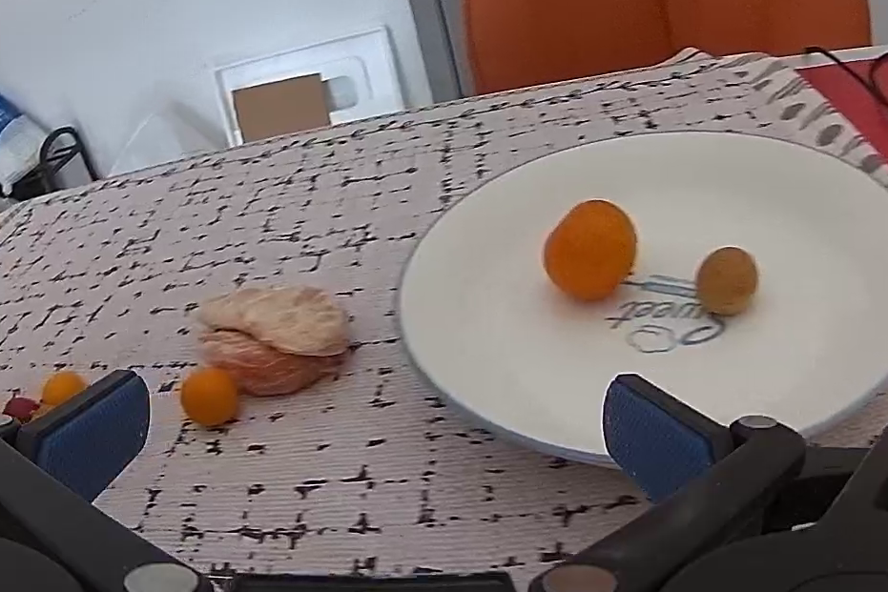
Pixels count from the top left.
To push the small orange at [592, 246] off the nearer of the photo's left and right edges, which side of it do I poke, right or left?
left
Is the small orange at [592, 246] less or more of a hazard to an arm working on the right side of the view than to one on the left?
more
